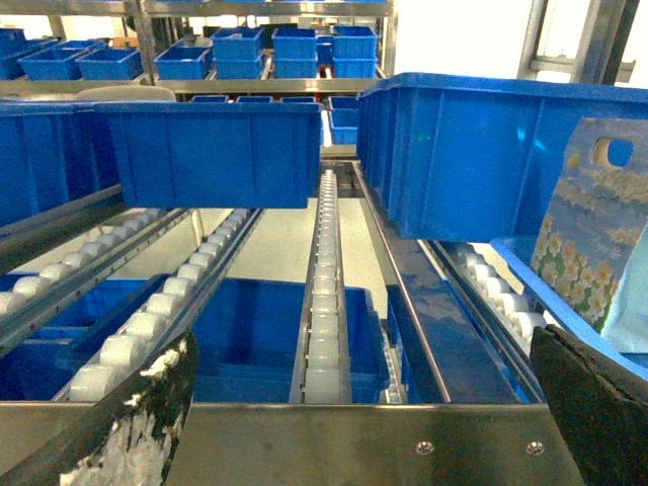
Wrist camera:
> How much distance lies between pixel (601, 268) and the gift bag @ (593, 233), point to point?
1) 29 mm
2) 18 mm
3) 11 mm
1
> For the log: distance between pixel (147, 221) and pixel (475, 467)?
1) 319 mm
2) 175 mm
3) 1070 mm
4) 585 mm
4
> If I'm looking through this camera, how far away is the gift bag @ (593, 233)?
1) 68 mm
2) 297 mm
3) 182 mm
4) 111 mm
2
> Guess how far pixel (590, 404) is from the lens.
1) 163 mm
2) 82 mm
2
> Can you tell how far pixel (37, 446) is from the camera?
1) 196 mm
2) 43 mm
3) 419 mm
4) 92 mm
1
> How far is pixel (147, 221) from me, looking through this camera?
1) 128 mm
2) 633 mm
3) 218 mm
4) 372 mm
2
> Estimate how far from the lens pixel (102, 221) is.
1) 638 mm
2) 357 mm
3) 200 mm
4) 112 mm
1
